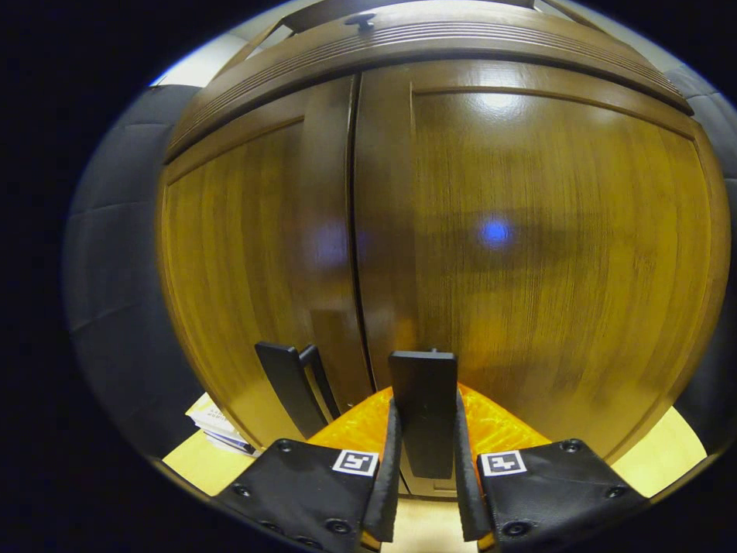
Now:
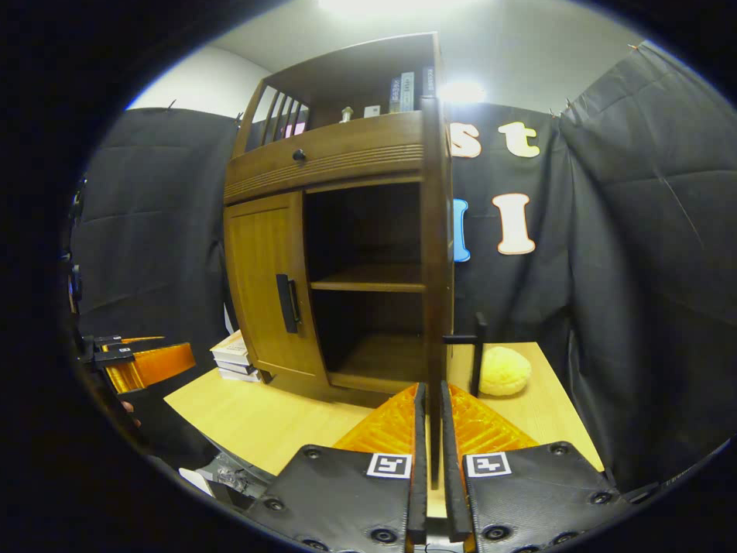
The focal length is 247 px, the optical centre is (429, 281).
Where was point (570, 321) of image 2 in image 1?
hidden
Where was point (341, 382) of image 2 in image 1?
hidden
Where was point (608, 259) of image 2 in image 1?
hidden
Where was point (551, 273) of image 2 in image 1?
hidden
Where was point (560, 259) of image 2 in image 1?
hidden
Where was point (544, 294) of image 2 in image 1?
hidden
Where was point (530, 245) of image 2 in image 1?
hidden
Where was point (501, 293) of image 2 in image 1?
hidden
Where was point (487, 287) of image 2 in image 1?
hidden
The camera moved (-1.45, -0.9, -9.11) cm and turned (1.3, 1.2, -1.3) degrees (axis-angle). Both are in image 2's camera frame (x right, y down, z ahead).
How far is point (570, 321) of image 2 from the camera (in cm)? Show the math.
Match in image 1: hidden, so can't triangulate
Depth ≈ 103.4 cm
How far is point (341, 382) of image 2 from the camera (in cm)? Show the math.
Match in image 1: hidden, so can't triangulate
Depth ≈ 52.6 cm
